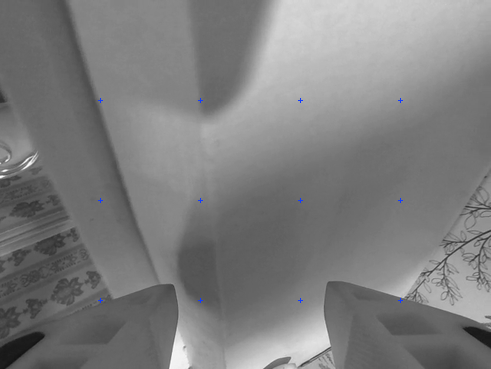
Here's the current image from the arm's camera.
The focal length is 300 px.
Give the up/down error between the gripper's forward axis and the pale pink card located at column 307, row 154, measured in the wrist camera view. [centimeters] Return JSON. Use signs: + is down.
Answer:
{"down_cm": -4.7}
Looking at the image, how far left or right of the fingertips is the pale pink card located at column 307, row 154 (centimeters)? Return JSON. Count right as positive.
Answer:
{"right_cm": 1.4}
